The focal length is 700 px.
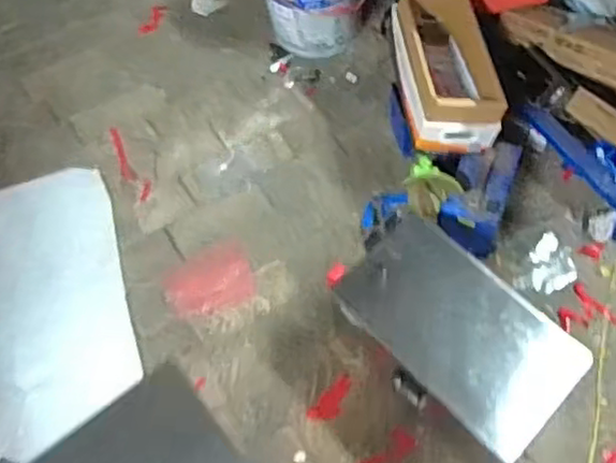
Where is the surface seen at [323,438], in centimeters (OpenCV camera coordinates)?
(4.5, 40.3, 151.7)

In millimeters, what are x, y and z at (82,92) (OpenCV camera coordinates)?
(-578, -375, 1946)

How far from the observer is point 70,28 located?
2.035m

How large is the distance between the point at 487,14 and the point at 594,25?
0.950 ft

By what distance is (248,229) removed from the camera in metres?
1.759

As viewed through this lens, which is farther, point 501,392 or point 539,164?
point 539,164

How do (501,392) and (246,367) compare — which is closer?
(501,392)

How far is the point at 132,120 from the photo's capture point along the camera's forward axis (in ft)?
6.300

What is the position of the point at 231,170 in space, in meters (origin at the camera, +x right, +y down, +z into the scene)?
(-0.184, -0.163, 1.832)

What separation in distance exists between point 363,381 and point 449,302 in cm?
29.5

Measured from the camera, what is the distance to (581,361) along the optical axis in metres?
1.263

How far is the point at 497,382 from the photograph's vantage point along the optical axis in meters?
1.289

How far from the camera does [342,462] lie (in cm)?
148.7

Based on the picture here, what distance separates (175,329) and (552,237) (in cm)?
88.3

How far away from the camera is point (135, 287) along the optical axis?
1714mm

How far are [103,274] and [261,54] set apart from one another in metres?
0.690

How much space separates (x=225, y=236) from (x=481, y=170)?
62.7 centimetres

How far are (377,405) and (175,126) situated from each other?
883 mm

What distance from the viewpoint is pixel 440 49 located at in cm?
168.0

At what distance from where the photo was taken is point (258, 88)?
1926 millimetres
